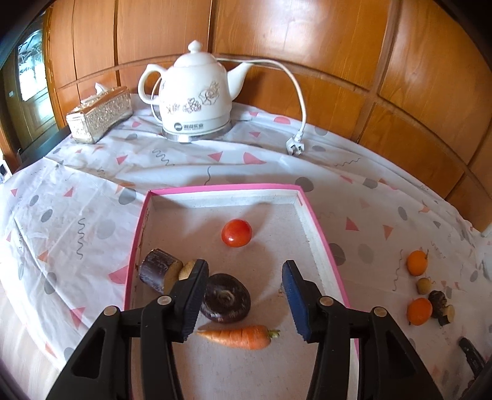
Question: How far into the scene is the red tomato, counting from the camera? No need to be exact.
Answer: Approximately 179 millimetres.

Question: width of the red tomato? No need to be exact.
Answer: Approximately 30 millimetres.

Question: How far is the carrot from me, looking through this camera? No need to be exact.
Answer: Approximately 121 millimetres.

